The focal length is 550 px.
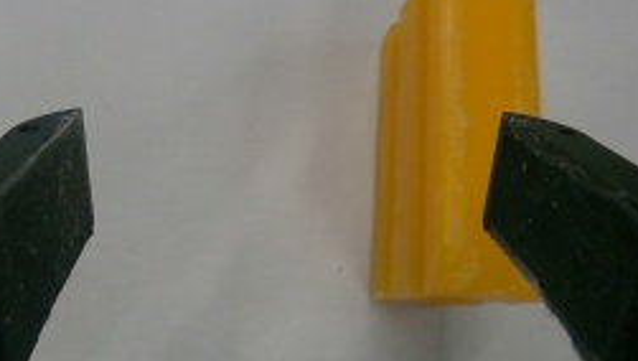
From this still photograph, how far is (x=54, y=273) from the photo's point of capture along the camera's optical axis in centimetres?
8.7

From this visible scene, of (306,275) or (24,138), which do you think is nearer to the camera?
(24,138)

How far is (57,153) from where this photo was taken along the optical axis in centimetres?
8.8

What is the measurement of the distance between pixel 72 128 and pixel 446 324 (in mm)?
158

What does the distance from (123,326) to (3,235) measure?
0.428ft

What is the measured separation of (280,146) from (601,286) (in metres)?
0.147

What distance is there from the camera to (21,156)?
0.080 metres

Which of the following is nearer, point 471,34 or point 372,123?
point 471,34

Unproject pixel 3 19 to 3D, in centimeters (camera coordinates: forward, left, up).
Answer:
(21.1, 13.0, 6.6)

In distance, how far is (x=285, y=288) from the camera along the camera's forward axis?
20.3 cm

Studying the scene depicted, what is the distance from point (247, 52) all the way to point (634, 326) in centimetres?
17.7

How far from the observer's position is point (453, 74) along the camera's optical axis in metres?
0.159

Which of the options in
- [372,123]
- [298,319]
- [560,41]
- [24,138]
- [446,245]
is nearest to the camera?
[24,138]

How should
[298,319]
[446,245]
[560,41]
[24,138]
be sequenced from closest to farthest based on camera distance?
[24,138] → [446,245] → [298,319] → [560,41]

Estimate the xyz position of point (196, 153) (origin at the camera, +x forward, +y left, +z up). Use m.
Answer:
(0.210, 0.048, 0.010)

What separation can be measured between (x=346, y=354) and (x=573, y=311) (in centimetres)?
12.3

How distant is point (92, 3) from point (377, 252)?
0.153 m

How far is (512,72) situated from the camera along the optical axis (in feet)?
0.529

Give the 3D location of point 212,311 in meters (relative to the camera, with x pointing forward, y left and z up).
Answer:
(0.197, 0.039, -0.047)

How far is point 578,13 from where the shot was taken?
255 mm

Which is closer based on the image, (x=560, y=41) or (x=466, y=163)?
(x=466, y=163)

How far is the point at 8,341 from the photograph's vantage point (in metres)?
0.072

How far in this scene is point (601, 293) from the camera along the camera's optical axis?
83 millimetres
